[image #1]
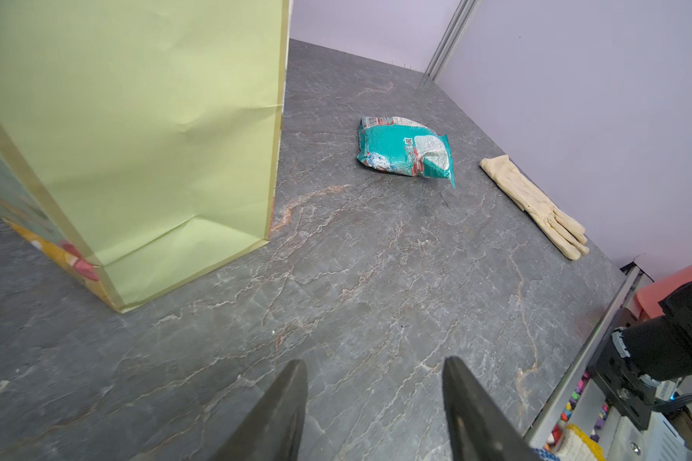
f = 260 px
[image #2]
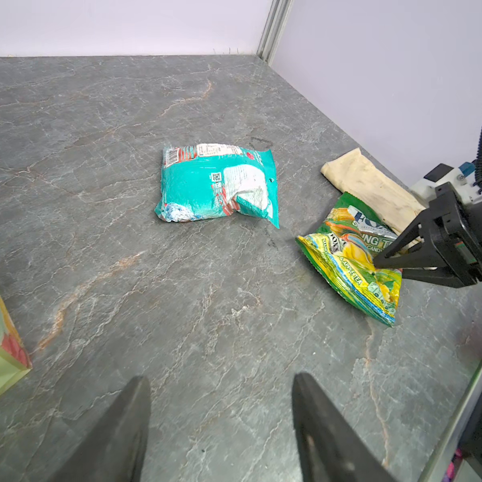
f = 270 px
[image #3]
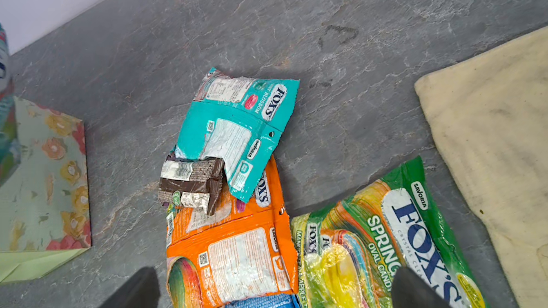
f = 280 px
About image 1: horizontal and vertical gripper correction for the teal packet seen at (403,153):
52mm to the right, then 8mm up
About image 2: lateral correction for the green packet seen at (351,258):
164mm to the right
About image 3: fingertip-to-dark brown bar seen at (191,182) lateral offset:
88mm to the left
